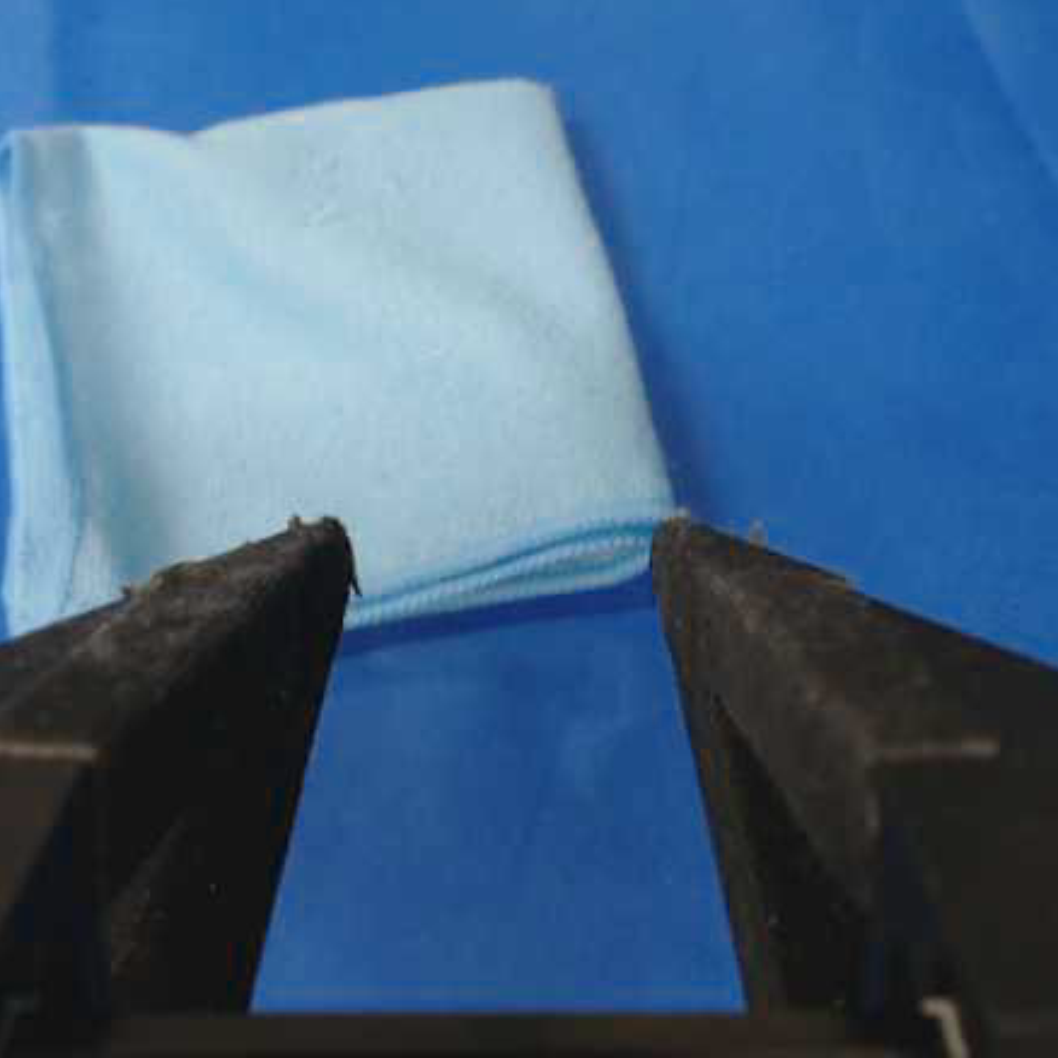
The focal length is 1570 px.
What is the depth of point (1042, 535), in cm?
34.3
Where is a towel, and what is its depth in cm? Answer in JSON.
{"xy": [346, 307], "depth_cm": 37.4}
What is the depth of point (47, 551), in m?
0.335
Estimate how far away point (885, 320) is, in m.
0.377
